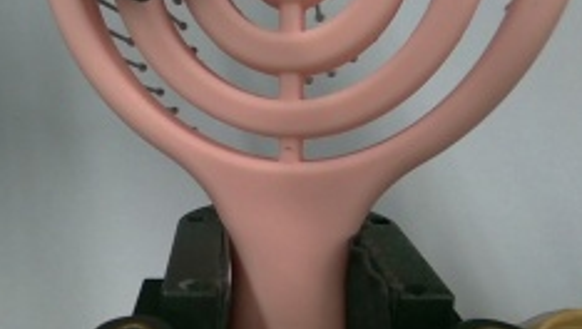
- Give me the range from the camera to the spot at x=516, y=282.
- 10.5in.
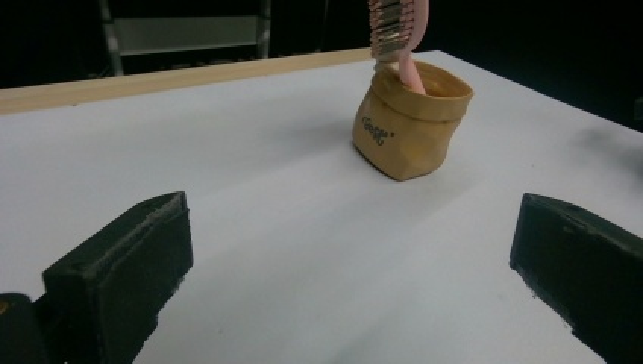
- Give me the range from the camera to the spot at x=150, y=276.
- 2.7in.
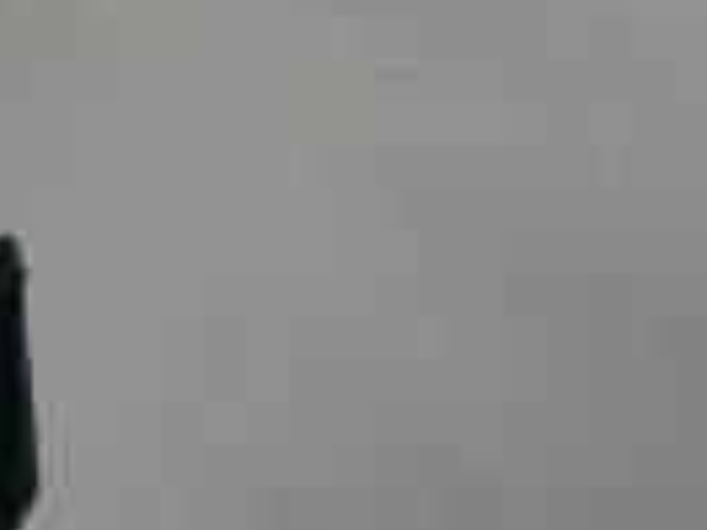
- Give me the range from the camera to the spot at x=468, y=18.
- 8.7in.
